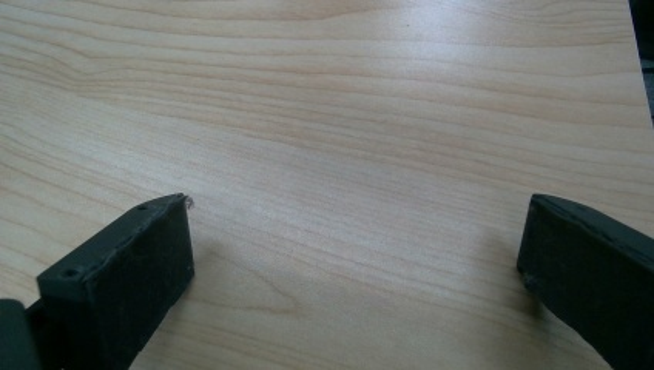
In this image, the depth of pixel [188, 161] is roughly 0.133 m.
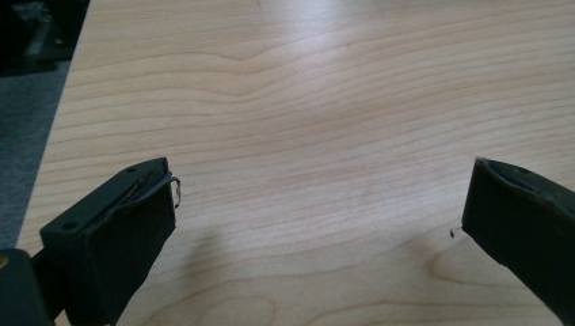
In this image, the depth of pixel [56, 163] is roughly 0.134 m.
